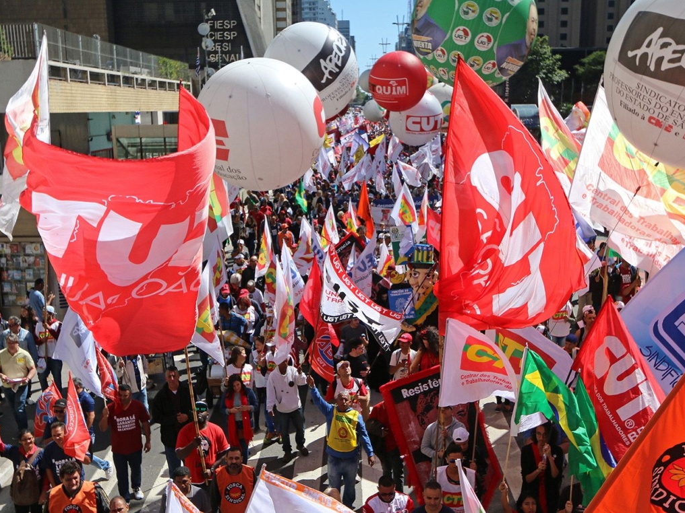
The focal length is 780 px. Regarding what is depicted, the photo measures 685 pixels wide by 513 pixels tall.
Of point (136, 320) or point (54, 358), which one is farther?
point (54, 358)

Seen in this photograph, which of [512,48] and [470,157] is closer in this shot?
[470,157]

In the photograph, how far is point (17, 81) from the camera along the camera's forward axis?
20.2 meters

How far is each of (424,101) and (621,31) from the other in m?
14.6

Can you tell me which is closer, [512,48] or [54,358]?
[54,358]

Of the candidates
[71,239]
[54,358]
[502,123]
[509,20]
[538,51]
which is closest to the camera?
[71,239]

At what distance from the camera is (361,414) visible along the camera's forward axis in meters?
8.75

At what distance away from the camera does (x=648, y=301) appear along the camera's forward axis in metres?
7.38

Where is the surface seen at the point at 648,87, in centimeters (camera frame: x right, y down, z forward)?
(308, -171, 796)

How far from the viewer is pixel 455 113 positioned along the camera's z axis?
647 cm

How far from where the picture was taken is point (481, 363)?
655 cm

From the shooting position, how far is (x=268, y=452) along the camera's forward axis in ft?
32.3

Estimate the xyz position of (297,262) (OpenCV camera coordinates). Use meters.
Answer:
(-0.85, 0.11, 14.84)

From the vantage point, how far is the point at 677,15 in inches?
291

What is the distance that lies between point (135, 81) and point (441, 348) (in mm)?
30081

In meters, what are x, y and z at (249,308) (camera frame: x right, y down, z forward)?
(-1.51, 0.85, 12.72)

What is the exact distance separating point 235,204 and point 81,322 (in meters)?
15.8

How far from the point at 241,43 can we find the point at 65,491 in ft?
196

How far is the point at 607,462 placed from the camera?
6.45m

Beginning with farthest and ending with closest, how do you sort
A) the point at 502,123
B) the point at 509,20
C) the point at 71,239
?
the point at 509,20
the point at 502,123
the point at 71,239

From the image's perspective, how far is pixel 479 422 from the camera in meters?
7.75

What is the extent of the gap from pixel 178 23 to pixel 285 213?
44.3m

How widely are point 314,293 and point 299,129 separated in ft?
7.61
